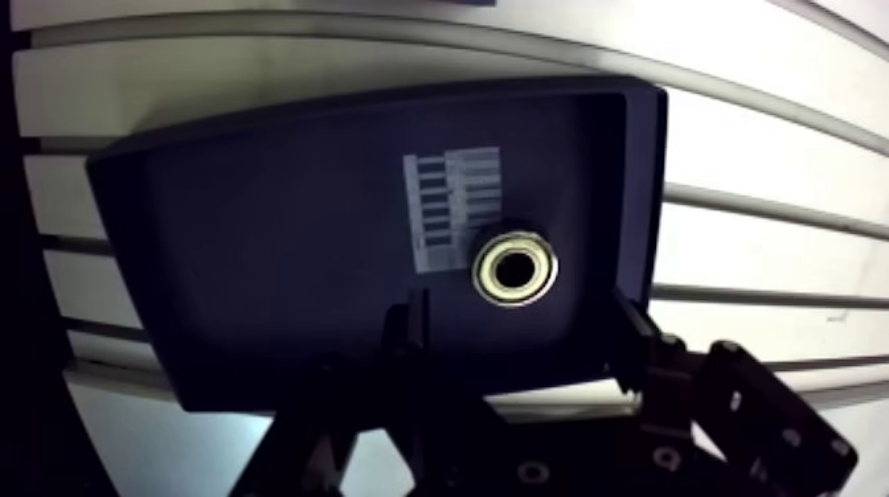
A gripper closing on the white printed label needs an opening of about 0.04 m.
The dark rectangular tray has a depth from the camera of 0.20 m.
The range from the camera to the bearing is 0.20 m.
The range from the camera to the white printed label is 0.19 m.
